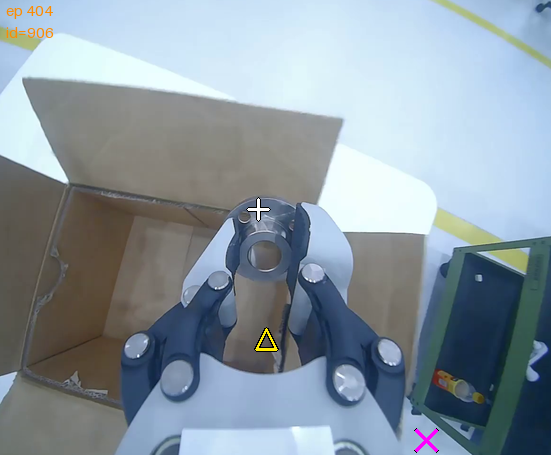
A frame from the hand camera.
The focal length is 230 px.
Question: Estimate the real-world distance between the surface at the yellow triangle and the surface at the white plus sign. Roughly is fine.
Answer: 0.33 meters

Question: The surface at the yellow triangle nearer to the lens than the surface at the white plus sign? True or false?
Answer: false

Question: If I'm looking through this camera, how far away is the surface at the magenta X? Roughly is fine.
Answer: 0.94 meters

